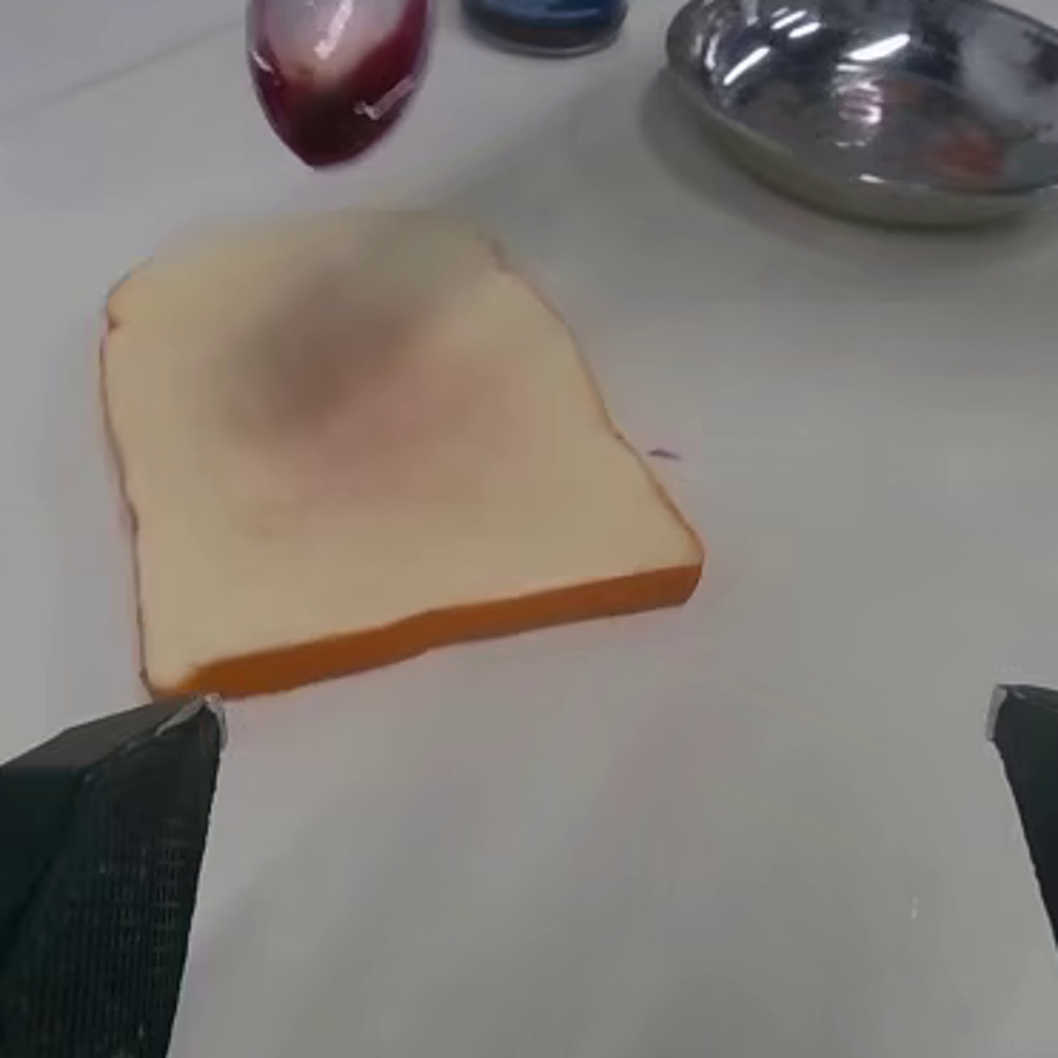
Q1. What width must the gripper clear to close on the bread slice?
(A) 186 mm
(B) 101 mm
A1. (B) 101 mm

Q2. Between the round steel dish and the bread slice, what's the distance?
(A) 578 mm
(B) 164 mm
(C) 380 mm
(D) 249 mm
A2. (D) 249 mm

